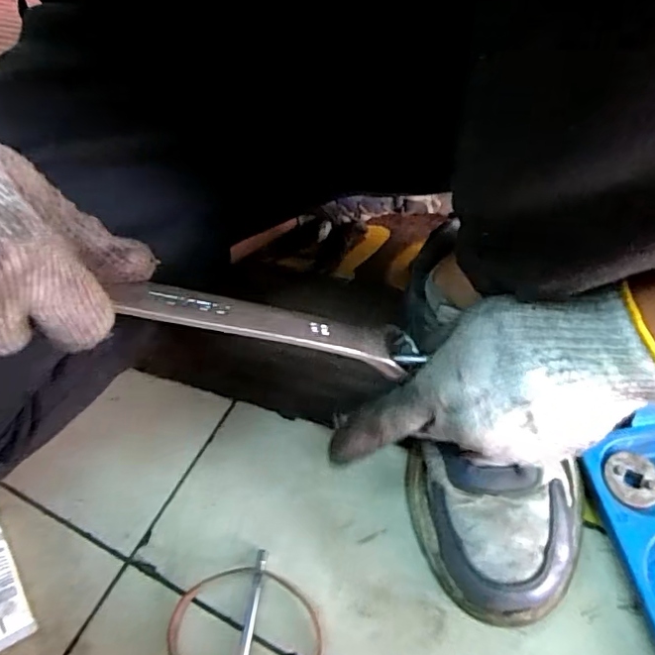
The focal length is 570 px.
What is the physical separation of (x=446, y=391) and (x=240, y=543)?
188mm

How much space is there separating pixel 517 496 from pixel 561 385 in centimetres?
11.2

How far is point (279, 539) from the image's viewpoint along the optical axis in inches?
14.72

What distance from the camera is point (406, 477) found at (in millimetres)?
394

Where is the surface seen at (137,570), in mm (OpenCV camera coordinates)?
(-122, 155, 365)

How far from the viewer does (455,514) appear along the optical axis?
1.105 feet

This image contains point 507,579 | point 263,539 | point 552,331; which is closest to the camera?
point 552,331

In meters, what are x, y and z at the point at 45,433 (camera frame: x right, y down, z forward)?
(-0.175, 0.066, 0.350)

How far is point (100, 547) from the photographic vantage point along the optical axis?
37.3 centimetres

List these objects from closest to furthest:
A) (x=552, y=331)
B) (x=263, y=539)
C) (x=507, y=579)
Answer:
(x=552, y=331) < (x=507, y=579) < (x=263, y=539)

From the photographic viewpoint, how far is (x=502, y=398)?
263 millimetres

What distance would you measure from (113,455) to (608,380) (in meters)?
0.333

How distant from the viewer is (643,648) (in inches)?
13.27

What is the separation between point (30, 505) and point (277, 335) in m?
0.245

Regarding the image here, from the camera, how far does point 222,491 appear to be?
39.5cm

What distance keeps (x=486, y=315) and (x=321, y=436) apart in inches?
7.07

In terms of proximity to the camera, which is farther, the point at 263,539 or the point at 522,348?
the point at 263,539

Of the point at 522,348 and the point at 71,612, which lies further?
the point at 71,612

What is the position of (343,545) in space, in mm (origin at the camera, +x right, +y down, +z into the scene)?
(10, 141, 371)

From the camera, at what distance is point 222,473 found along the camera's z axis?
15.86 inches

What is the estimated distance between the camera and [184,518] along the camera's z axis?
0.384m

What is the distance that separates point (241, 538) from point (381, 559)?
91mm
